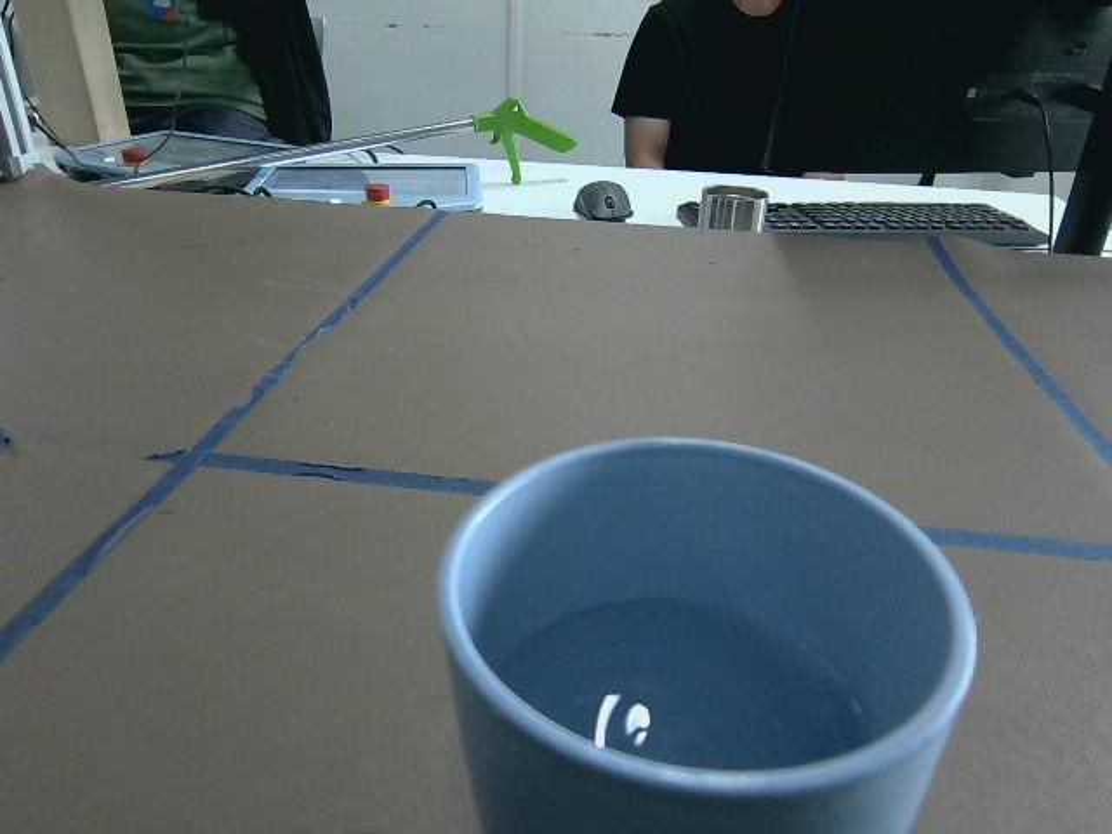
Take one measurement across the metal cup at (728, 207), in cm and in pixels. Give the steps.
Physical size ≈ 5.6 cm
Edges: (699, 206), (765, 210)
Size in the image = √((765 - 699)² + (210 - 206)²) = 66 px
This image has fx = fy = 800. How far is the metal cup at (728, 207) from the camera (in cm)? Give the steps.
Distance from the camera = focal length · physical size / size in the image = 800 · 5.6 / 66 = 67.9 cm
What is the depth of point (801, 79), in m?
0.66
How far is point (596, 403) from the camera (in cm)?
39.6
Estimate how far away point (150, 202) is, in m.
0.68
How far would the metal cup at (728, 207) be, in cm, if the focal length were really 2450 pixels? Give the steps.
Distance from the camera = focal length · physical size / size in the image = 2450 · 5.6 / 66 = 207.9 cm
